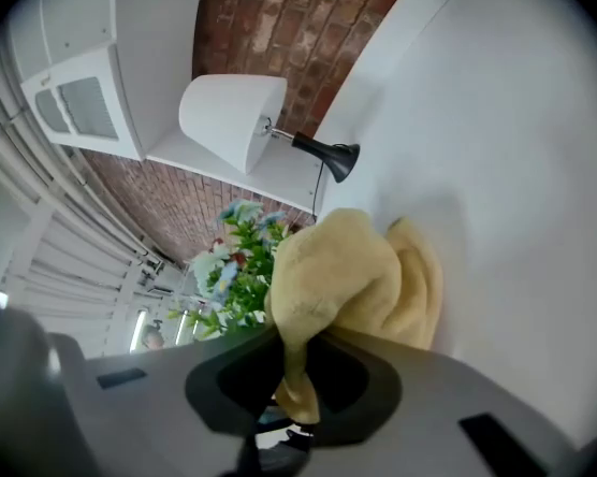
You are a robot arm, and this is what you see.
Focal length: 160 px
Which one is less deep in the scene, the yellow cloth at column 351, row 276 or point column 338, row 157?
Closer: the yellow cloth at column 351, row 276

